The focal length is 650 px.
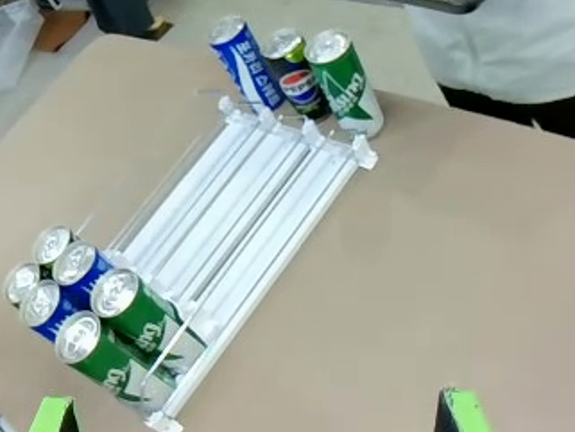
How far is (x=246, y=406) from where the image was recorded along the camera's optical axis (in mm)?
618

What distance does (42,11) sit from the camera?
3.494m

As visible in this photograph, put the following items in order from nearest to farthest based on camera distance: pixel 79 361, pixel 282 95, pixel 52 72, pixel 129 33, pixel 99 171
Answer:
pixel 79 361
pixel 282 95
pixel 99 171
pixel 129 33
pixel 52 72

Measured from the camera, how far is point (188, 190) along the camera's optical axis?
816 mm

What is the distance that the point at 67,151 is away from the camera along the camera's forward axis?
1002 millimetres

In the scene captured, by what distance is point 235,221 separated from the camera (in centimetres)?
75.5

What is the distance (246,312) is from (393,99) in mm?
313

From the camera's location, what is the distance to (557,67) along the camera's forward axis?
83.5 cm

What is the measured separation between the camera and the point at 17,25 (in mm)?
3278

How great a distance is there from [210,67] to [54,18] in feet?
9.410

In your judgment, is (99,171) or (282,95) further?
(99,171)

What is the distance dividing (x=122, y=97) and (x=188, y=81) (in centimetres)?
12.9

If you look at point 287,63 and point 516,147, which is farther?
point 287,63

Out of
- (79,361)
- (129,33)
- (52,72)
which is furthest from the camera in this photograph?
(52,72)

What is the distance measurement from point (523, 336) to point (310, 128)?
0.350 m

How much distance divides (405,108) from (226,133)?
9.43 inches

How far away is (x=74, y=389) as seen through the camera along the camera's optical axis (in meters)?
0.713

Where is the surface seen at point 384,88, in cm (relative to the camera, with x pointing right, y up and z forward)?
(31.7, 41.5, 209.2)

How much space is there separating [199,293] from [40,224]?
34.4 centimetres

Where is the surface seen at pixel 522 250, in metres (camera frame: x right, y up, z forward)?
(0.224, -0.033, 0.595)

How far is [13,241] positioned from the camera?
92.5cm

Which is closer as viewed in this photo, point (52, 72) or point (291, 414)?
point (291, 414)

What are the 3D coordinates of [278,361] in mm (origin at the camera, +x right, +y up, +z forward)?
(-9, -143, 635)
